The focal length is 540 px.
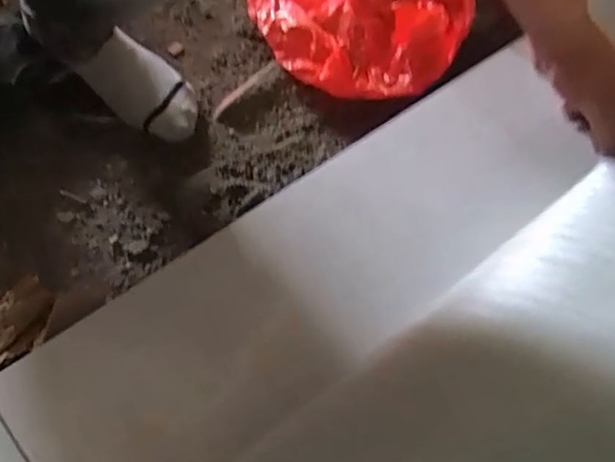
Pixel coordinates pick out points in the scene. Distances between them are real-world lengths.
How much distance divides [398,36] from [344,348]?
0.550 meters

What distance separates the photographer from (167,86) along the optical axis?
2.366 ft

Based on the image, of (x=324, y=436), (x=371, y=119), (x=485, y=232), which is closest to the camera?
(x=324, y=436)

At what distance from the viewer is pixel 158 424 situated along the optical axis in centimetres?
52.3

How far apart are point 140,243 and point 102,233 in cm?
5.0

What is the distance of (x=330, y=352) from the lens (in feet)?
1.621

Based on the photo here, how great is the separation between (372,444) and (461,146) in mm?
420

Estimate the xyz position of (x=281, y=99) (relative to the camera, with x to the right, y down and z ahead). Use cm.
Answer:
(-4.0, -17.6, 77.1)

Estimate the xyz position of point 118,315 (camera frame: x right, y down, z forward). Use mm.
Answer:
(-202, 90, 553)

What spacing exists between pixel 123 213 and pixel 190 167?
0.354 ft

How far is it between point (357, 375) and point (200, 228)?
10.08 inches

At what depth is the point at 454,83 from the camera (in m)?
0.756

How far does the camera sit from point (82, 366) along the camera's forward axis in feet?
1.747

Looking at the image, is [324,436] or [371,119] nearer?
[324,436]

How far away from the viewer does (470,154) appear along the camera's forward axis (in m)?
0.737

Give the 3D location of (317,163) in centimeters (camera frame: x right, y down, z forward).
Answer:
(0.9, -8.3, 71.6)

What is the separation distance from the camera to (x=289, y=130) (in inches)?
29.09

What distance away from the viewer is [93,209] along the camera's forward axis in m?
0.624

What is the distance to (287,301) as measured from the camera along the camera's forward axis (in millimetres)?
524

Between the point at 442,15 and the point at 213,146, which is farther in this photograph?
the point at 442,15

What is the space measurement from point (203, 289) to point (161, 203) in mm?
145

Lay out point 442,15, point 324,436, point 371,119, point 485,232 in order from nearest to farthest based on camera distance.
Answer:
1. point 324,436
2. point 485,232
3. point 371,119
4. point 442,15

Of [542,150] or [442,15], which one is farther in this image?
[442,15]
